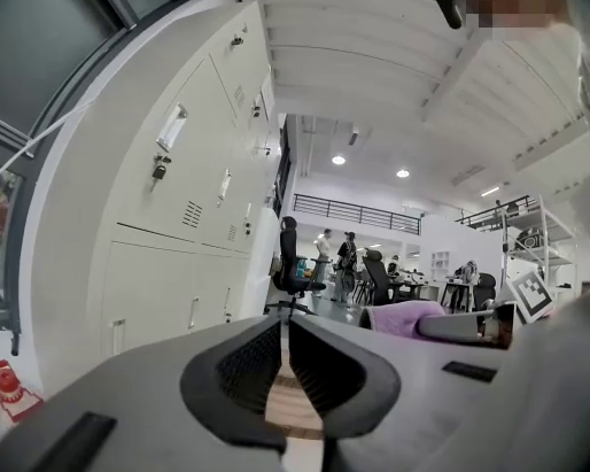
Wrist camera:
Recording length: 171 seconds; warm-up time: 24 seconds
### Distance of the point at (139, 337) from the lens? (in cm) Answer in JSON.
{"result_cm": 27.9}

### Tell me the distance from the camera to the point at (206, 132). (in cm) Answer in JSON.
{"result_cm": 39.7}

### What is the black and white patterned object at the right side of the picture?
It is a square marker tag with a black and white pattern.

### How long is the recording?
171 seconds

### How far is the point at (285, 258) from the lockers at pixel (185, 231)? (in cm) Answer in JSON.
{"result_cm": 167.9}

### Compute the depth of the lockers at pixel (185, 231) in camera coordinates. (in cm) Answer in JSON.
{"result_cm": 41.4}

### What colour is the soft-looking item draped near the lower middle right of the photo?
It is light purple.

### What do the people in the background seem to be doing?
Standing around in an office or workshop.

